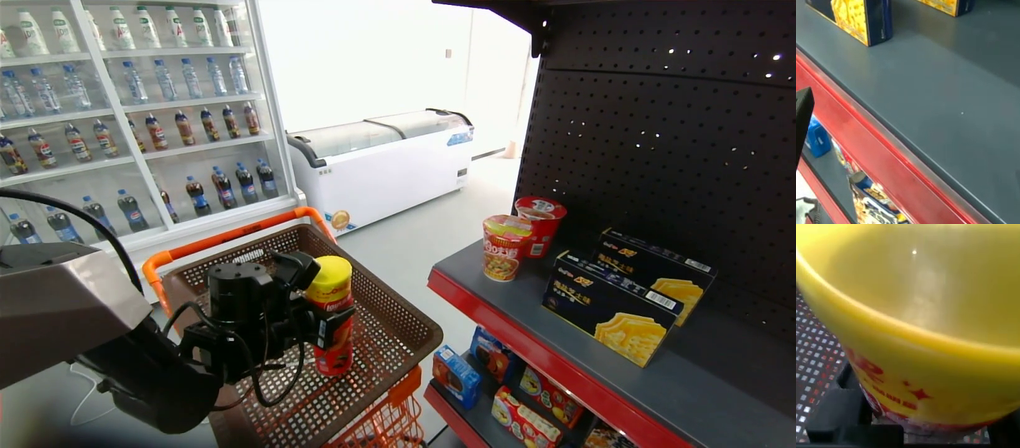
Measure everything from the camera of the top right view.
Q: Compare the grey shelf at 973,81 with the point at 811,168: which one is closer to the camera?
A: The grey shelf at 973,81 sits closer.
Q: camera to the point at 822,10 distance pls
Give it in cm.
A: Approximately 35.5 centimetres.
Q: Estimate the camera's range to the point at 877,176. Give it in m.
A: 0.245 metres or so.
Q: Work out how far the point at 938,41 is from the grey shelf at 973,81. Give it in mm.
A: Looks like 71 millimetres.
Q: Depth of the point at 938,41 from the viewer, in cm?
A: Somewhere near 29.7 centimetres.
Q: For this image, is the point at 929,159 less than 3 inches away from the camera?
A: no
